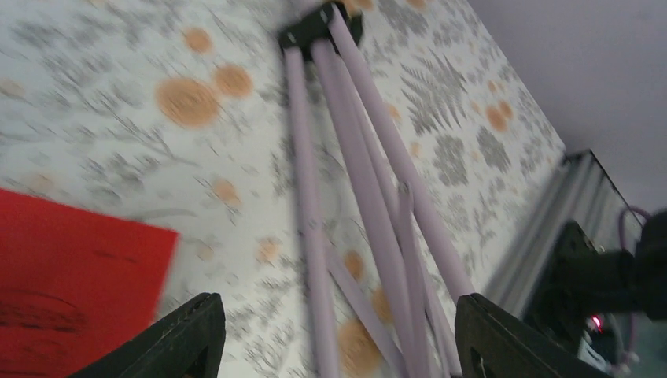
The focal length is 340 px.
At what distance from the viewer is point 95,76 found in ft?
0.669

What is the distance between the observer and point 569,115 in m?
0.571

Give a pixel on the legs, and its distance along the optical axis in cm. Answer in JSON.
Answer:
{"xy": [370, 197], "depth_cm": 22.6}

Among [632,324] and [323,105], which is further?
[632,324]

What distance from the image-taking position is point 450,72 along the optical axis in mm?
432

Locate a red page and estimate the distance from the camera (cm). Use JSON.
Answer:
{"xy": [63, 276], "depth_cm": 15.9}

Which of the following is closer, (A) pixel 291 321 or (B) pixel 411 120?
(A) pixel 291 321

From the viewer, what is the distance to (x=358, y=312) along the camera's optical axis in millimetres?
238

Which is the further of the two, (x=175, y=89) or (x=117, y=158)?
(x=175, y=89)

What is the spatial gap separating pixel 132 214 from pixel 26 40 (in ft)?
0.381

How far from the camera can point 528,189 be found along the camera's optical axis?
1.418 ft

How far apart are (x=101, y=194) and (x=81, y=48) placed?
0.311 feet

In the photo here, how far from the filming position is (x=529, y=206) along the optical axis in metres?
0.420

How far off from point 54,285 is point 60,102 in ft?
0.333

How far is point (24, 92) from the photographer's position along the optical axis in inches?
7.16

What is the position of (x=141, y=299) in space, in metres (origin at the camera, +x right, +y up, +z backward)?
(-0.098, -0.057, -0.172)

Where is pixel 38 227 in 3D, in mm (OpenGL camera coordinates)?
(-141, -19, -160)

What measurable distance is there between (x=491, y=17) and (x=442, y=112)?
0.981 ft

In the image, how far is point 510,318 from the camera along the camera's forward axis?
0.074 metres
